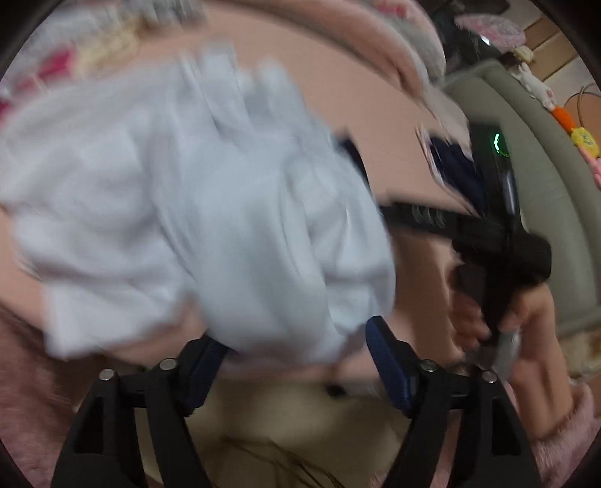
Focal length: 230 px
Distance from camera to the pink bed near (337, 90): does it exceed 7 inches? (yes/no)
yes
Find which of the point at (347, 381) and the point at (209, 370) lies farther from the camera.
the point at (347, 381)
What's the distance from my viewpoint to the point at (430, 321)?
about 8.4 inches
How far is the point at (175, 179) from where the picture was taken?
about 4.3 inches
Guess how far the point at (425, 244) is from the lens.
about 10.2 inches
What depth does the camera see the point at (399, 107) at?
about 18.5 inches
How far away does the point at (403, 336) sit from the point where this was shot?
about 7.5 inches
